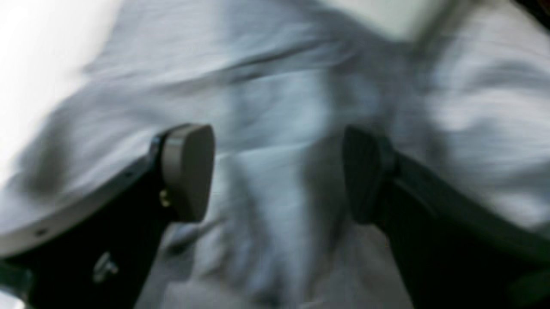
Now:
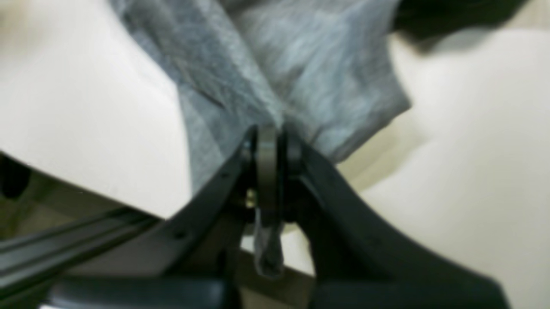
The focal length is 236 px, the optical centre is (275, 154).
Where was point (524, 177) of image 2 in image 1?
out of view
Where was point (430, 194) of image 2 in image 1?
out of view
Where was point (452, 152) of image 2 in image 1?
out of view
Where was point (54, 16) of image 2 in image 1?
out of view
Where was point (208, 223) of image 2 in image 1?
on the gripper
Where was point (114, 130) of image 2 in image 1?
out of view
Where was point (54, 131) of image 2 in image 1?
out of view
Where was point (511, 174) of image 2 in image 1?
out of view
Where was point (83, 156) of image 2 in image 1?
out of view
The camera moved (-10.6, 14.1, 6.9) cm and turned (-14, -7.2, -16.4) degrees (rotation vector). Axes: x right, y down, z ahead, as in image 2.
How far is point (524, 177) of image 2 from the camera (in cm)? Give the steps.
Same point in image 1: out of view, so can't triangulate
Estimated depth ≈ 16.0 cm
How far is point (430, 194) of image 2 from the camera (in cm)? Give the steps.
Same point in image 1: out of view, so can't triangulate
Estimated depth ≈ 16.7 cm
